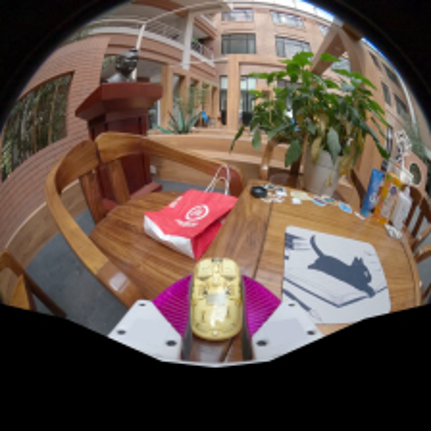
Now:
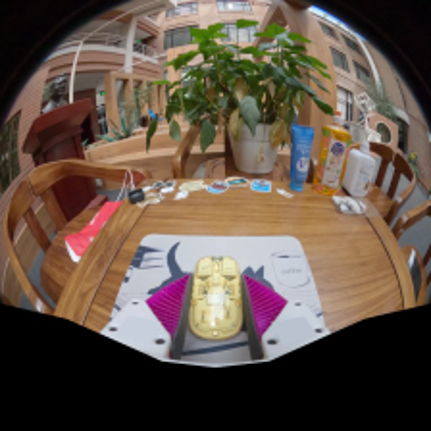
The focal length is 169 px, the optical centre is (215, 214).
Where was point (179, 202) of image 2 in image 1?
[298, 206]
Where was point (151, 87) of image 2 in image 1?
[206, 89]
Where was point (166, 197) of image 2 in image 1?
[285, 199]
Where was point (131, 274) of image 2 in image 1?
[289, 253]
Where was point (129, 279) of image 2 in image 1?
[289, 258]
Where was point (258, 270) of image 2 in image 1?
[360, 259]
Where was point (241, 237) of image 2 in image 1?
[347, 239]
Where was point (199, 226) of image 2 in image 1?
[320, 226]
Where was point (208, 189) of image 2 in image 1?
[313, 201]
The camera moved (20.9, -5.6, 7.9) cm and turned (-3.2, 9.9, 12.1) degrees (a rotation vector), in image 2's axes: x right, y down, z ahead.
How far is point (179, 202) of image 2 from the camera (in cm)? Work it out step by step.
Same point in image 1: (298, 206)
Lens distortion: too large to triangulate
Depth by eye ≈ 35.1 cm
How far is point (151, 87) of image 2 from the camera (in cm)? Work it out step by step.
Same point in image 1: (206, 89)
Lens distortion: too large to triangulate
Depth by eye ≈ 475.9 cm
